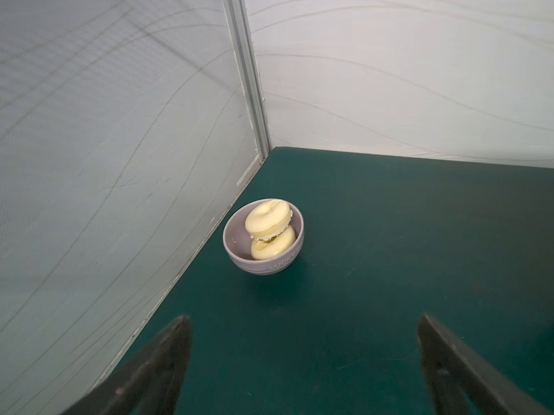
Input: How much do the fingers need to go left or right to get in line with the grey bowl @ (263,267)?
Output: 0.05 m to the left.
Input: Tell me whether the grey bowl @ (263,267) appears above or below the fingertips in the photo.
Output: Above.
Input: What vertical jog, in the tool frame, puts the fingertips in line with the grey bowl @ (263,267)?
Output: 0.11 m down.
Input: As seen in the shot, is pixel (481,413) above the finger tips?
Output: No.
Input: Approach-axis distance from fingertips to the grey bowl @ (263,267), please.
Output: 0.16 m.
